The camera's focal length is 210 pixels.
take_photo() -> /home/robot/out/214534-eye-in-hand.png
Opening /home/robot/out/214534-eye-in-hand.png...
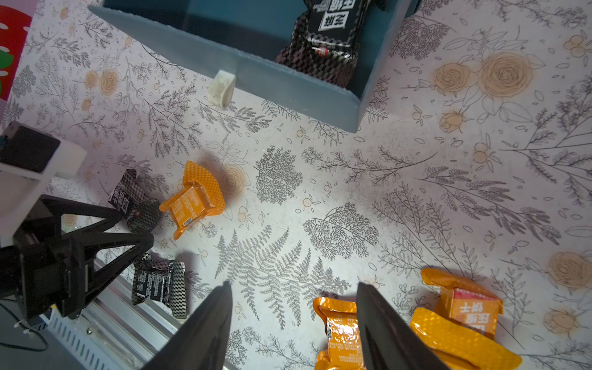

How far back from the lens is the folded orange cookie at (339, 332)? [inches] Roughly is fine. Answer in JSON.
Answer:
{"answer_in": 8}
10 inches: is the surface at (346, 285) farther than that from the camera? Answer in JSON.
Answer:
{"answer": false}
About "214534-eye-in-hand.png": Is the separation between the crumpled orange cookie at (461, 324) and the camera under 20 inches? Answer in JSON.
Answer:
{"answer": true}
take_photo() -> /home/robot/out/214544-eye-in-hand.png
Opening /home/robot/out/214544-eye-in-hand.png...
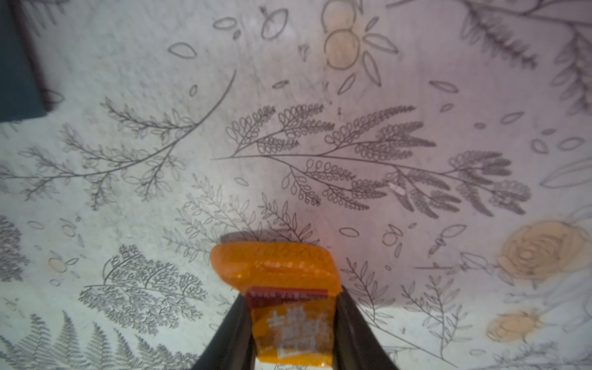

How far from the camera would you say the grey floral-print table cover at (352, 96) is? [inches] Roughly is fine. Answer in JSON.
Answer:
{"answer_in": 3}
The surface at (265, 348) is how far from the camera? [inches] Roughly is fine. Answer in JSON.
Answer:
{"answer_in": 3}
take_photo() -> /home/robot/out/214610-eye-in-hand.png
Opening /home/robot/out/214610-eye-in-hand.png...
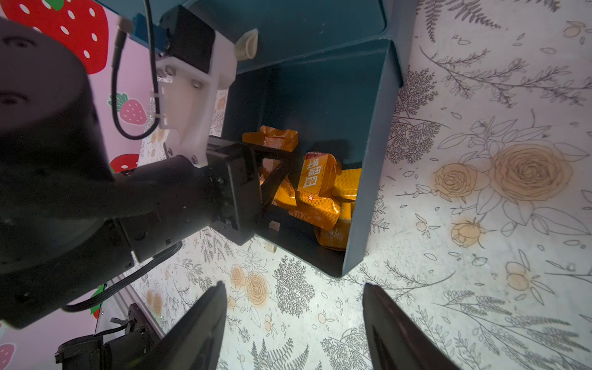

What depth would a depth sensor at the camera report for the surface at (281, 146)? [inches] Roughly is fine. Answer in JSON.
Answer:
{"answer_in": 9}
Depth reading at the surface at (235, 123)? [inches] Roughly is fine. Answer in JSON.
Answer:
{"answer_in": 11}
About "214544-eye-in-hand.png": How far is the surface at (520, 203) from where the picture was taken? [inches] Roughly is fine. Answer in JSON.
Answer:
{"answer_in": 3}
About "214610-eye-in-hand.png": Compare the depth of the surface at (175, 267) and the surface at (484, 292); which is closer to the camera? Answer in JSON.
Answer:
{"answer": "surface at (484, 292)"}
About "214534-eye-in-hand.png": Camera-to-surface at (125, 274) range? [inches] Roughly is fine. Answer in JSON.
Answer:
{"answer_in": 12}
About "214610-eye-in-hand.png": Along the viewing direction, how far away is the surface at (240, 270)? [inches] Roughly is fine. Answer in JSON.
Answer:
{"answer_in": 12}
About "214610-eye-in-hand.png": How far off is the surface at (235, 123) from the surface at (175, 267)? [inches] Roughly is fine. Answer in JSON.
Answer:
{"answer_in": 12}
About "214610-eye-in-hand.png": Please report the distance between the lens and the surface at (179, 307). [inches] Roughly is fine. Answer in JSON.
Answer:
{"answer_in": 15}
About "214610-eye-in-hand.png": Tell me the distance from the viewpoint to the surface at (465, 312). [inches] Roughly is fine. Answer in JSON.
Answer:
{"answer_in": 6}
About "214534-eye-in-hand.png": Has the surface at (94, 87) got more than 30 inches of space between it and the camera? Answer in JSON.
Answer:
{"answer": false}
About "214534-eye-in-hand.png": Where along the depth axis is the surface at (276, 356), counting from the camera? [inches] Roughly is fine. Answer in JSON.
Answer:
{"answer_in": 9}
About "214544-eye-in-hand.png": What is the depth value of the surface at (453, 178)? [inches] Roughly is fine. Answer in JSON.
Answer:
{"answer_in": 3}
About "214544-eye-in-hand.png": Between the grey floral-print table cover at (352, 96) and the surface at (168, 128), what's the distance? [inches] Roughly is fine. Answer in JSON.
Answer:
{"answer_in": 3}
